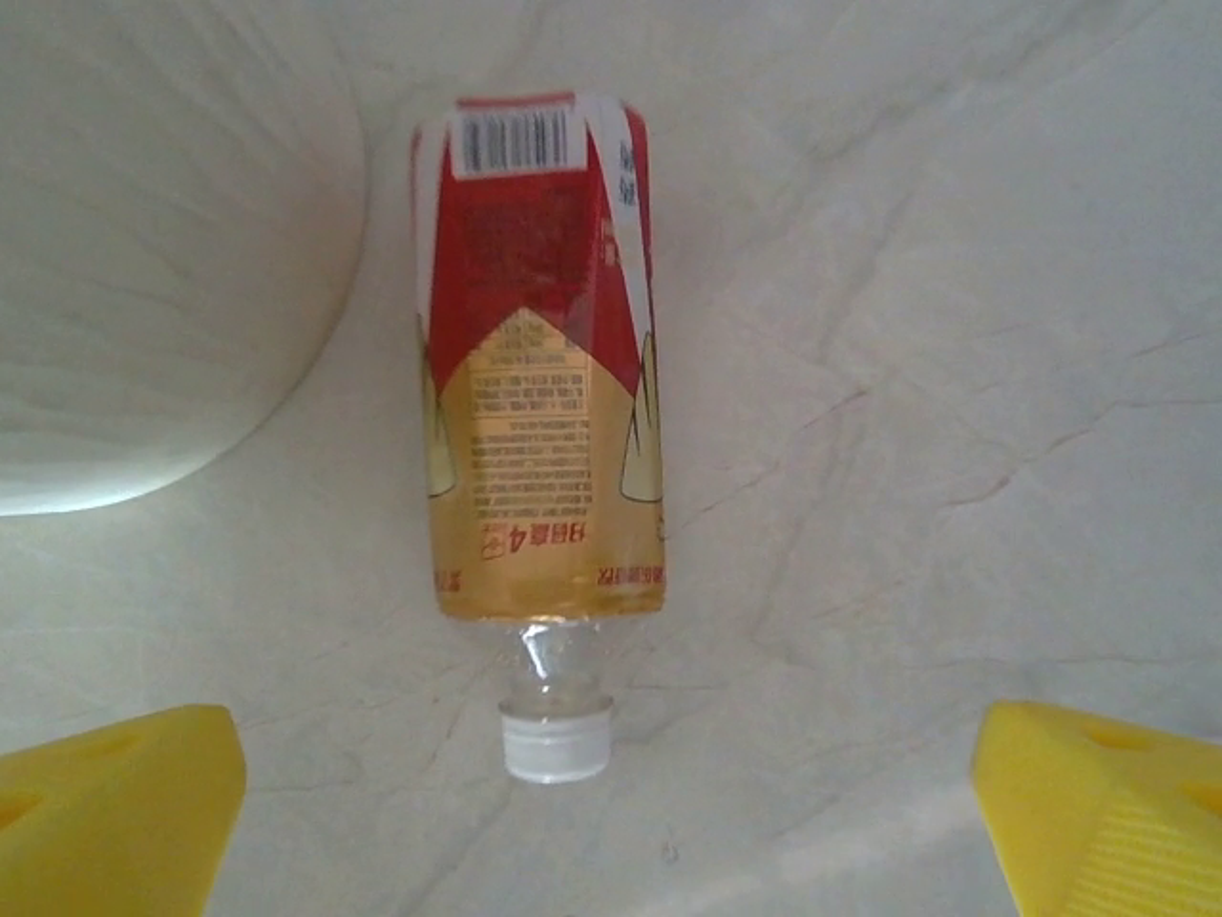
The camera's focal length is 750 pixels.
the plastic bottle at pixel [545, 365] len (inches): 7
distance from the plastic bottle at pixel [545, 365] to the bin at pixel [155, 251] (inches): 3
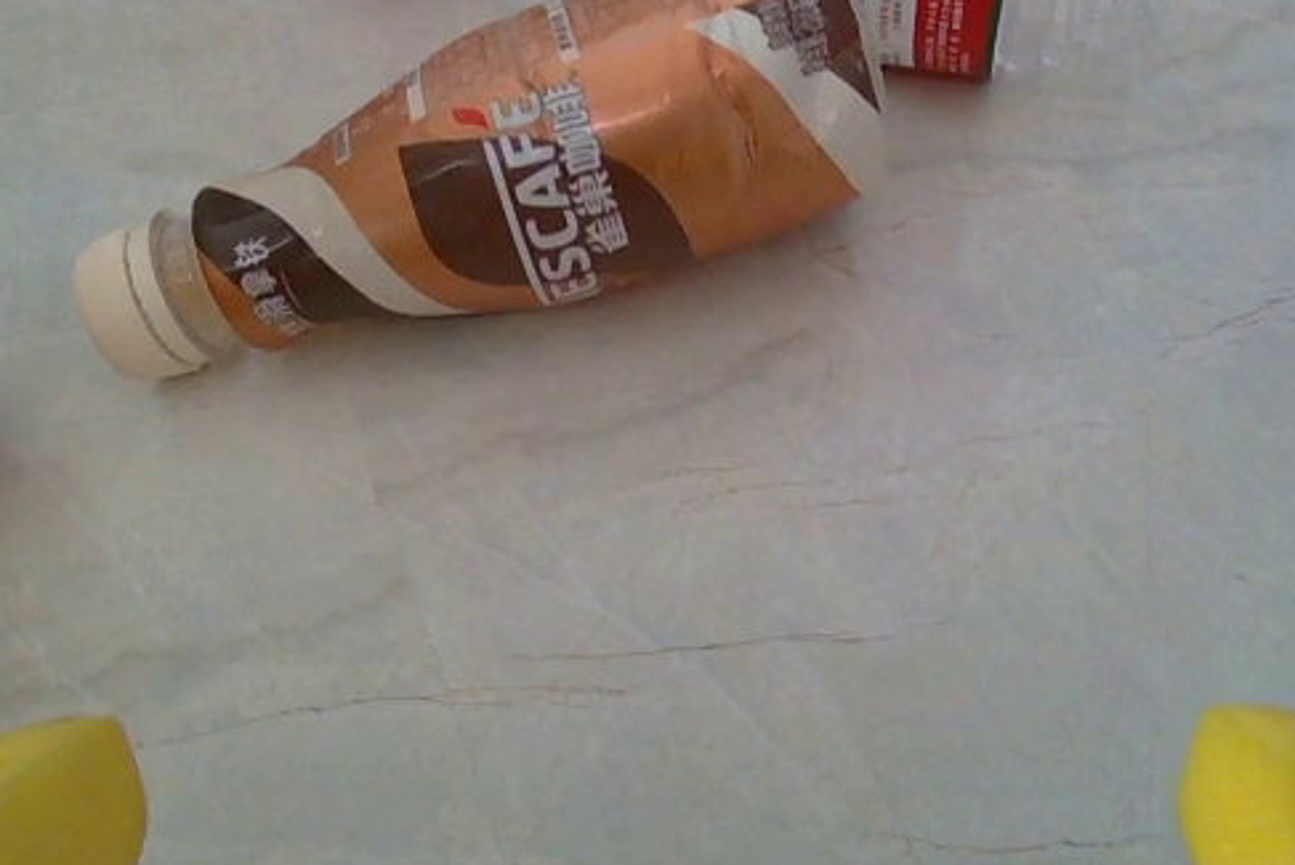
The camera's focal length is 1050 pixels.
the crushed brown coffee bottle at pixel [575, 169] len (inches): 6
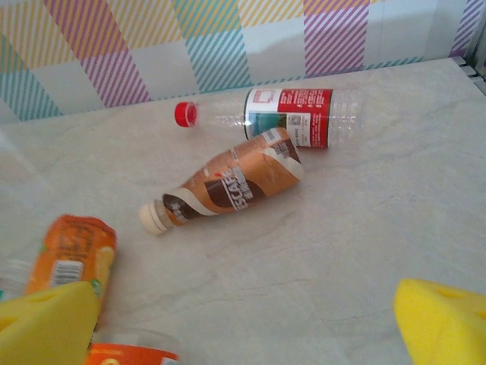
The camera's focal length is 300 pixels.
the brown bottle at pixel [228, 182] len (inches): 6
